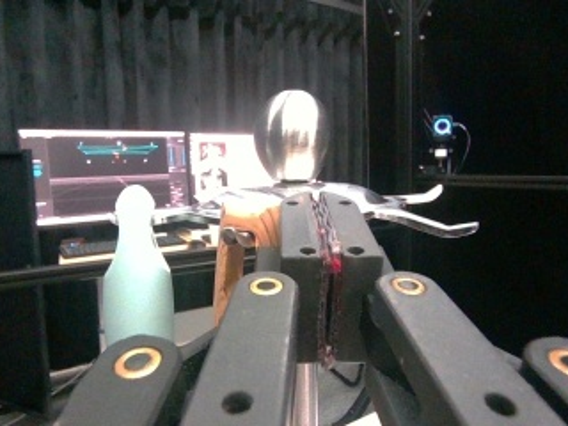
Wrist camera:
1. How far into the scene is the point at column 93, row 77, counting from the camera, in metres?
About 1.855 metres.
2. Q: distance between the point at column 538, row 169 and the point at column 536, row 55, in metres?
I'd say 0.341 metres.
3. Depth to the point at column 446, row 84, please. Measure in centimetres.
Around 140.9 centimetres.
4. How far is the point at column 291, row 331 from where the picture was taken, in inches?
Somewhere near 2.4 inches.
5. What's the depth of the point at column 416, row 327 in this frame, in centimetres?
Close to 6.2 centimetres.
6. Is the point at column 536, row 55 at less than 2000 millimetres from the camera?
yes
